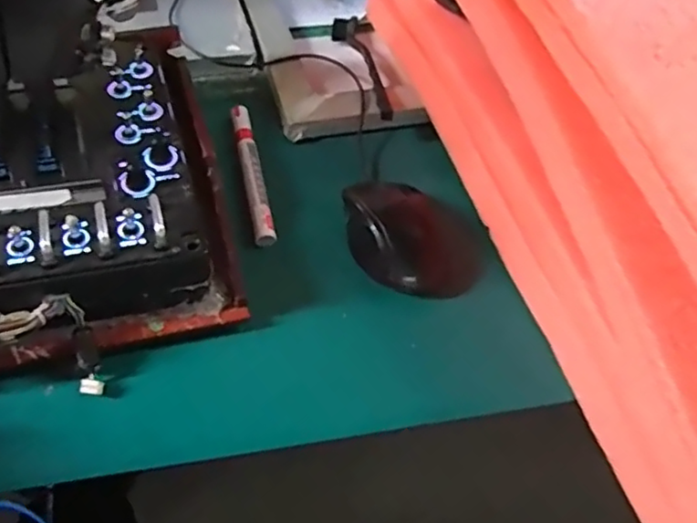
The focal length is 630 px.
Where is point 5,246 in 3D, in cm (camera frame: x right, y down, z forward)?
(-19.6, -0.8, 32.9)

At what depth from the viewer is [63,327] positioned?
14.39 inches

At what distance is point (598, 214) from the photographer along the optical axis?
37.4 cm

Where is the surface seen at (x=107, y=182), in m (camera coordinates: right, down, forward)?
(-0.153, -0.050, 0.376)

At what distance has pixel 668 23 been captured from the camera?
15.46 inches

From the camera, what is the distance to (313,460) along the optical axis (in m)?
1.041

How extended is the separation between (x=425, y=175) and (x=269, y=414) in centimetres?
23.6

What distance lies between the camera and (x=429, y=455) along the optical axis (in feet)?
3.407

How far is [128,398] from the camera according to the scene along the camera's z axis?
1.208 ft

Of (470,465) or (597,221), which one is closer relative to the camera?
(597,221)

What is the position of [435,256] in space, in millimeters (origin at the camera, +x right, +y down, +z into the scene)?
(57, -4, 457)

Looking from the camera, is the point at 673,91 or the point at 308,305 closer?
the point at 673,91

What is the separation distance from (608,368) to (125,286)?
0.276 metres

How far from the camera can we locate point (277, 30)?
0.586 metres

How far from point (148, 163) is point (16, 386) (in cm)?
16.1

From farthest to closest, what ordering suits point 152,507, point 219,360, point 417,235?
point 152,507 > point 417,235 > point 219,360

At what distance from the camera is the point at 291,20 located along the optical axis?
0.604 meters

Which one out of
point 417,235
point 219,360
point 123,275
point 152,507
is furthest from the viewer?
point 152,507

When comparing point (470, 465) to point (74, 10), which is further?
point (470, 465)

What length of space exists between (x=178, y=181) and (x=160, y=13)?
271mm

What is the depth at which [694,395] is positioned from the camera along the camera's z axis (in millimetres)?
335

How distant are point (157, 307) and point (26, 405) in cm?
9.7

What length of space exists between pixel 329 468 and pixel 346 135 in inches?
26.78
